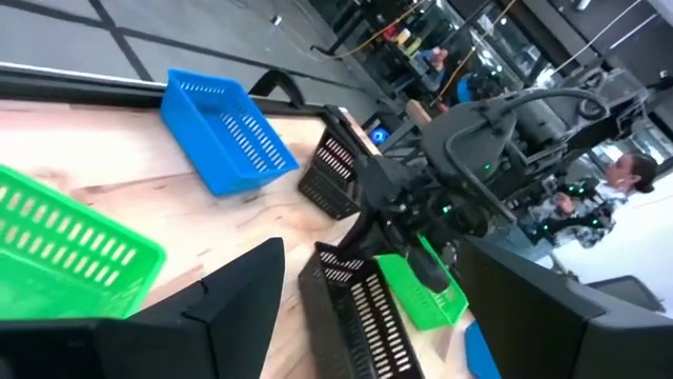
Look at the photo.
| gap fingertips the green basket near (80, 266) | 22.8 centimetres. |
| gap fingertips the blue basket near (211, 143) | 29.9 centimetres. |
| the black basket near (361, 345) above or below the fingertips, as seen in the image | Below. |
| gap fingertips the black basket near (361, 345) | 31.3 centimetres. |
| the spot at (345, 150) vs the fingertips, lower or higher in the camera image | Higher. |
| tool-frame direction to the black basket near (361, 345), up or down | Down. |
